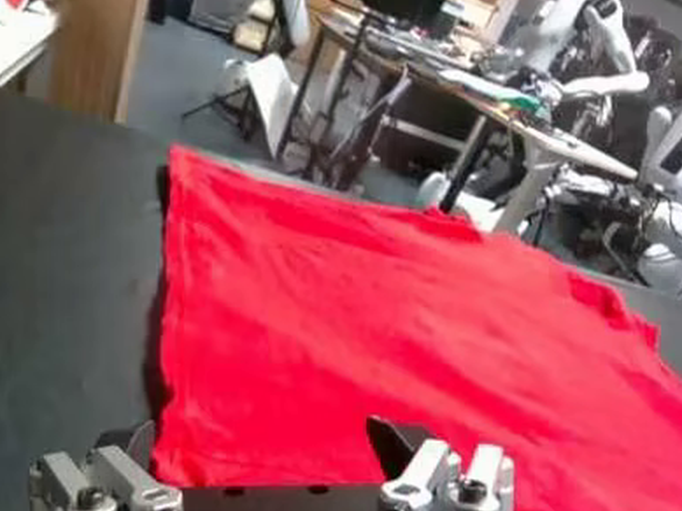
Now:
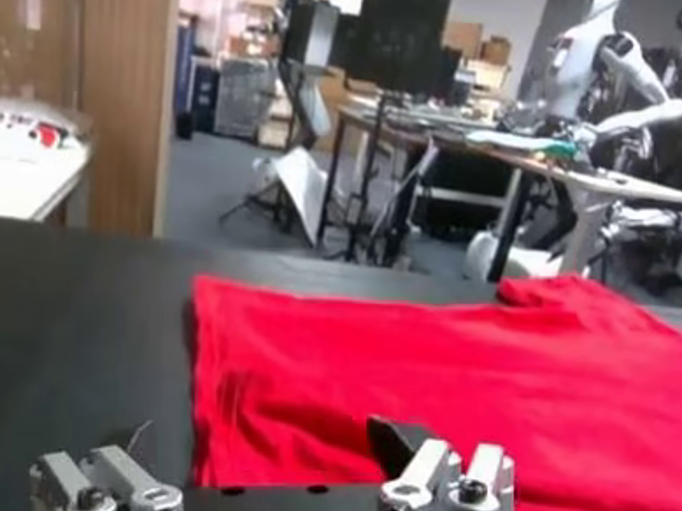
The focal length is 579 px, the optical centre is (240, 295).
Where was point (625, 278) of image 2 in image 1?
[556, 238]
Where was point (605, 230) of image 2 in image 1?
[548, 190]
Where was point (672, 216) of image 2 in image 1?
[610, 186]
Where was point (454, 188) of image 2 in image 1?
[419, 124]
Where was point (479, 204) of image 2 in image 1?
[440, 144]
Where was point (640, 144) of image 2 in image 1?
[600, 111]
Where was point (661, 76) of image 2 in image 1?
[635, 46]
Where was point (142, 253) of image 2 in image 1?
[107, 136]
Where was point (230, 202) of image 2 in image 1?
[195, 100]
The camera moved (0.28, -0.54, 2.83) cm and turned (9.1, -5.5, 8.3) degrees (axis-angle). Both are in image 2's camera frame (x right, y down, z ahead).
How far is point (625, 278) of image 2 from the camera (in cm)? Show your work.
In image 1: (556, 238)
Lens distortion: small
Without the rotation = (556, 238) rotated by (-9.1, 5.5, -8.3) degrees = (623, 278)
Parallax in x = 623 - 625 = -2 px, too small to triangulate
Estimated depth ≈ 341.8 cm
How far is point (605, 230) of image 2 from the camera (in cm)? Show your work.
In image 1: (548, 190)
Lens distortion: small
Without the rotation = (548, 190) rotated by (-9.1, 5.5, -8.3) degrees = (602, 231)
Parallax in x = 602 - 605 = -3 px, too small to triangulate
Estimated depth ≈ 196.2 cm
